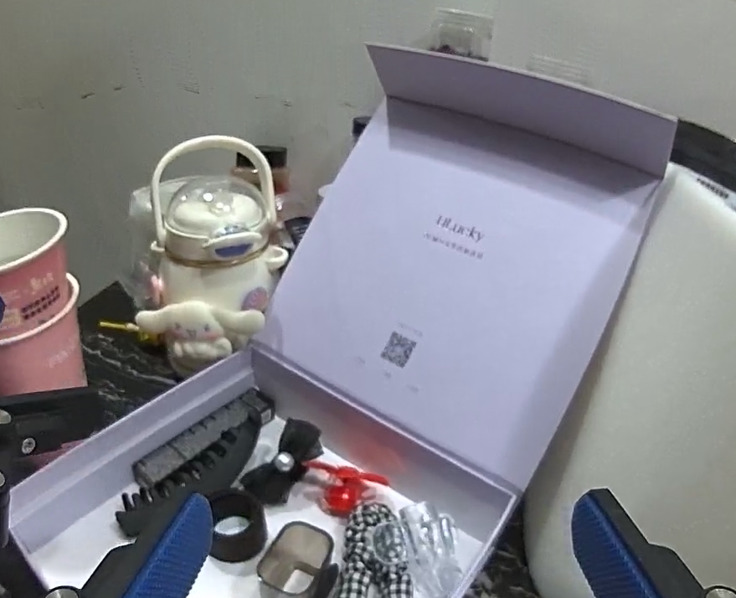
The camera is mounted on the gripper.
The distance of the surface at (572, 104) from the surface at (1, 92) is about 36.4 in.
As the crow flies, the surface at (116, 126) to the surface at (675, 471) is 29.8 in.
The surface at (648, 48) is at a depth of 16.2 in.
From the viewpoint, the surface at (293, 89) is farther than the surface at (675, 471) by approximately 13.9 in.
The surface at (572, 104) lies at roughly 11.5 in from the camera.
